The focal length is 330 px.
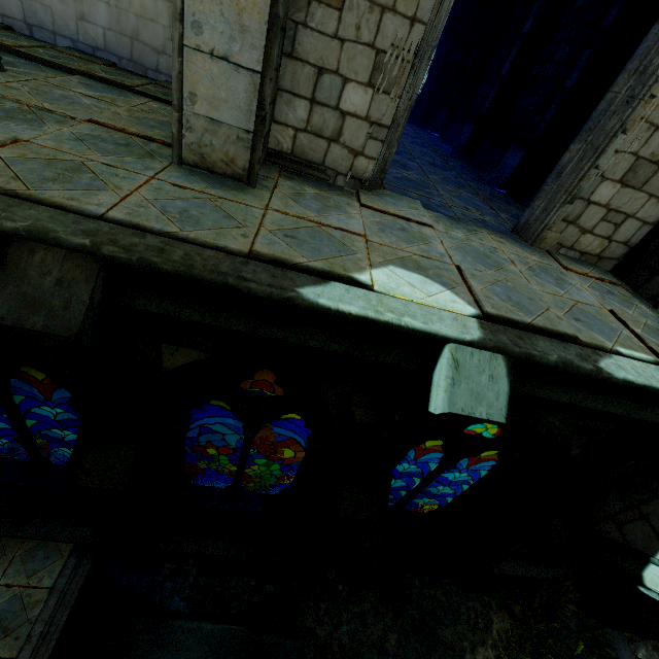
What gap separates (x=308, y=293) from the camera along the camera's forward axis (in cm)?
248

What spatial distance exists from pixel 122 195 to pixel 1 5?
6108 millimetres

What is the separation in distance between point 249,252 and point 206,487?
5.10 meters

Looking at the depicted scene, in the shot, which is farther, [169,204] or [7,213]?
[169,204]

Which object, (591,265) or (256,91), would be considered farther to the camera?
(591,265)

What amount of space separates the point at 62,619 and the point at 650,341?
29.8 feet

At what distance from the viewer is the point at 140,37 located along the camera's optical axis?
5.62 meters

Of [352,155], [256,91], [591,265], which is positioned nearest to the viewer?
[256,91]

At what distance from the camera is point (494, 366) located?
108 inches

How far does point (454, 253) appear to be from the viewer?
4.00m

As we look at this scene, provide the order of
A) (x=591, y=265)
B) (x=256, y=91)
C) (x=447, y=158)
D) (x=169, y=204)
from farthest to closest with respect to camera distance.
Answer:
(x=447, y=158) > (x=591, y=265) > (x=256, y=91) > (x=169, y=204)

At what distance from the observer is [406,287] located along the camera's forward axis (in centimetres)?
299

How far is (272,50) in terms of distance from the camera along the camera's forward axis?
2.89 m

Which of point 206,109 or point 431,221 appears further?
point 431,221

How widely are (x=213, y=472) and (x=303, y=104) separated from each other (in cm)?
616

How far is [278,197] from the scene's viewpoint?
357cm

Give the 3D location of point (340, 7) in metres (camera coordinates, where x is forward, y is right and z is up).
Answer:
(3.49, 0.11, 3.41)

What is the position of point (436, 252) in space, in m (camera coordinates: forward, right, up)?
(3.84, 1.24, 0.89)

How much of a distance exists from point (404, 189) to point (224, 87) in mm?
3218

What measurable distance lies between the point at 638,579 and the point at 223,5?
7.92 m

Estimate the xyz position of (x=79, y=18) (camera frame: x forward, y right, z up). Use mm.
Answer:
(5465, -4141, 5166)

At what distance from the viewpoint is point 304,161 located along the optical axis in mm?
4469

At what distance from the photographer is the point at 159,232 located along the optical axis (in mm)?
2480
